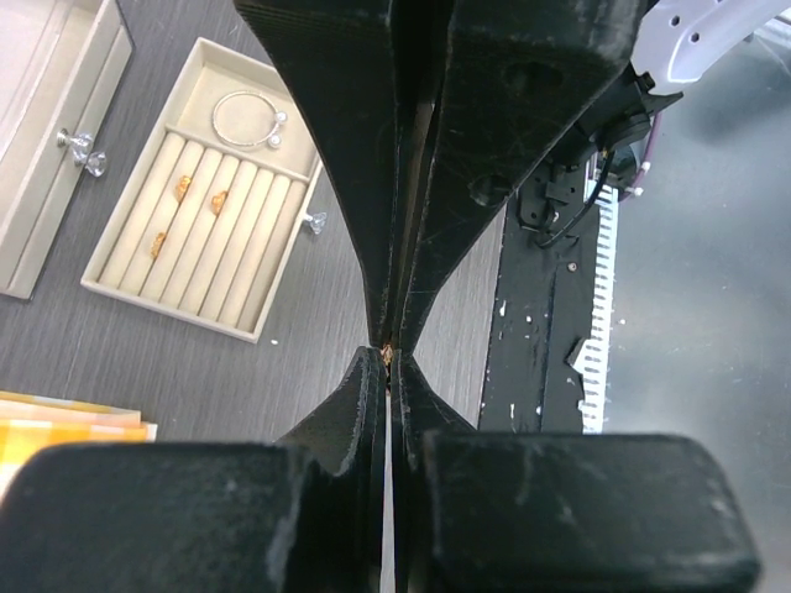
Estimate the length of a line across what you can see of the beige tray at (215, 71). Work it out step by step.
Real size ≈ 13.2 cm
Edges: (137, 160), (301, 221)
Size in the image = √((301 − 137)² + (221 − 160)²) = 175 px
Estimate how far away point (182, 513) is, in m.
0.031
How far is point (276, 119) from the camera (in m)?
0.425
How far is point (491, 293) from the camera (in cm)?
46.4
